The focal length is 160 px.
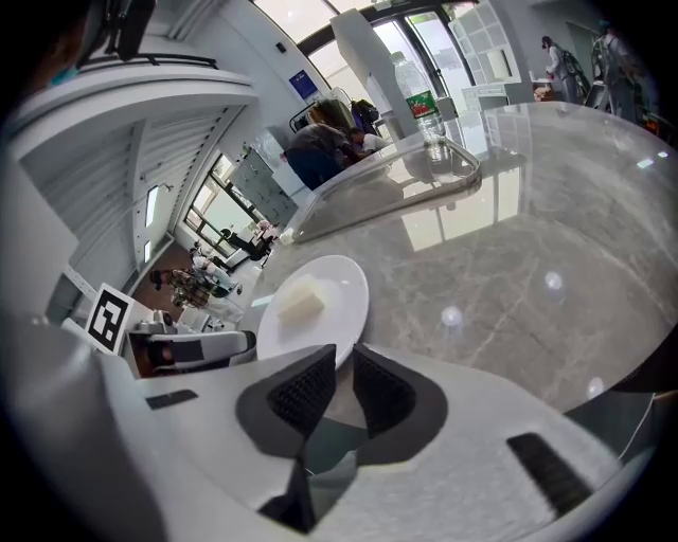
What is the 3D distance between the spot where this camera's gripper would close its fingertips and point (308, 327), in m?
0.063

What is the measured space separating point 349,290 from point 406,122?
179.9cm

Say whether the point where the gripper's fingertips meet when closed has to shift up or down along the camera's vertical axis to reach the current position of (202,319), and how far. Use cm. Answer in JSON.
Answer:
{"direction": "down", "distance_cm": 100.5}

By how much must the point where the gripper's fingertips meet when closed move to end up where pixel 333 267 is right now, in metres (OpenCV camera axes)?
(-0.004, -0.050, 0.083)

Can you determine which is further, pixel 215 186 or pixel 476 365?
pixel 215 186

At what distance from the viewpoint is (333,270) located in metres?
0.189

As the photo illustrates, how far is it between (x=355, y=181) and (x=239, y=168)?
320.4cm

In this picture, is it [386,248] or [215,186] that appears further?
[215,186]

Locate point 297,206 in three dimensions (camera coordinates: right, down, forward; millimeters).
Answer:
(-884, -1135, 2981)

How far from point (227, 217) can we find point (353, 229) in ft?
16.853

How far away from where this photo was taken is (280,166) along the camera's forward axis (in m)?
2.422

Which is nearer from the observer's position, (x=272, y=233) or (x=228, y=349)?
(x=228, y=349)

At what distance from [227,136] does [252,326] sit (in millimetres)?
3948

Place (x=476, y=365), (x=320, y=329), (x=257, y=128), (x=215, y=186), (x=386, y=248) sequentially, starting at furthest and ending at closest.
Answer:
1. (x=215, y=186)
2. (x=257, y=128)
3. (x=386, y=248)
4. (x=320, y=329)
5. (x=476, y=365)

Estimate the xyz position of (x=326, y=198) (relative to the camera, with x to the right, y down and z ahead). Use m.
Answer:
(-0.042, -0.180, 0.415)

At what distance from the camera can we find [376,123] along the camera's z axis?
201.4 cm

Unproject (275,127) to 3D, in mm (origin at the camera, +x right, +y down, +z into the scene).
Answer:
(-1144, -2372, 2144)

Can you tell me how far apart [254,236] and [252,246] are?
40.50 inches

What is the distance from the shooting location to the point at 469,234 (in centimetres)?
12.6

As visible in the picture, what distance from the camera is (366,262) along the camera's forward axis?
0.179 metres

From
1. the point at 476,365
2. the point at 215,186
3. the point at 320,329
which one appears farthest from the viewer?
the point at 215,186

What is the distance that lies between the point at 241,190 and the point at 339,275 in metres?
3.585

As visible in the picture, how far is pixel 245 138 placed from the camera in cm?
229.9

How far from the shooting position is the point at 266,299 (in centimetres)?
25.6

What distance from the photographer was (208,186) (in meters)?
3.256

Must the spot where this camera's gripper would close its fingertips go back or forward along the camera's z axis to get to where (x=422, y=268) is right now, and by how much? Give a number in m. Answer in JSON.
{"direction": "forward", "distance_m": 0.029}

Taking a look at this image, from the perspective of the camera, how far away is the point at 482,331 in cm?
8.0
